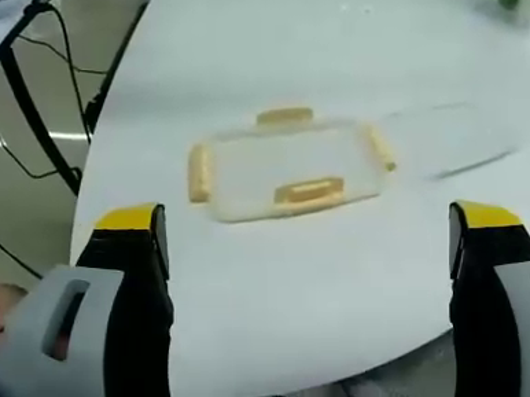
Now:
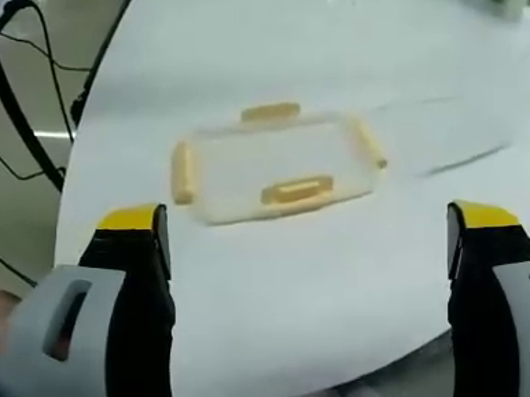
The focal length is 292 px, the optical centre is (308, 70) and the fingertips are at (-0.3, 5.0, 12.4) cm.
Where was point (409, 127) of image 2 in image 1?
[419, 132]
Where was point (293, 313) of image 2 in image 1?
[300, 309]
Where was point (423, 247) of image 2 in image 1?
[428, 250]
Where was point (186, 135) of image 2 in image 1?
[202, 138]
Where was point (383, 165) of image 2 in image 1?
[392, 168]
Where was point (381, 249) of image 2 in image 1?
[387, 249]
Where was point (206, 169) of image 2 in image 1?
[221, 170]
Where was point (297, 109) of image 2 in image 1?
[310, 114]
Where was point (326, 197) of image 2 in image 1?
[336, 197]
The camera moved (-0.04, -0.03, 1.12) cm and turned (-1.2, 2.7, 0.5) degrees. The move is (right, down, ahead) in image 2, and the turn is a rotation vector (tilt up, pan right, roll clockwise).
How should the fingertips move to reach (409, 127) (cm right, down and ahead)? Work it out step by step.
In image 1: (419, 132)
Lens distortion: small
Without the rotation = (419, 132) rotated by (1.2, -2.7, -0.5) degrees = (404, 124)
Shift in x = 404 − 409 = -5 px, too small to triangulate
Estimated depth ≈ 33.5 cm
Right of the camera ≈ 12.3 cm
Down from the camera ≈ 6.9 cm
From the fingertips = (right, down, depth) − fingertips = (12.3, 6.9, 33.5) − (-0.3, 5.0, 12.4) = (12.6, 1.9, 21.1) cm
Would closing now pinch that exact spot? no
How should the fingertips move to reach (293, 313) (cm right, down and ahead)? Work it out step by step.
In image 1: (300, 309)
Lens distortion: too large to triangulate
Estimated depth ≈ 15.5 cm
Right of the camera ≈ -1.1 cm
Down from the camera ≈ 17.5 cm
From the fingertips = (right, down, depth) − fingertips = (-1.1, 17.5, 15.5) − (-0.3, 5.0, 12.4) = (-0.8, 12.5, 3.1) cm
Would closing now pinch that exact spot? no
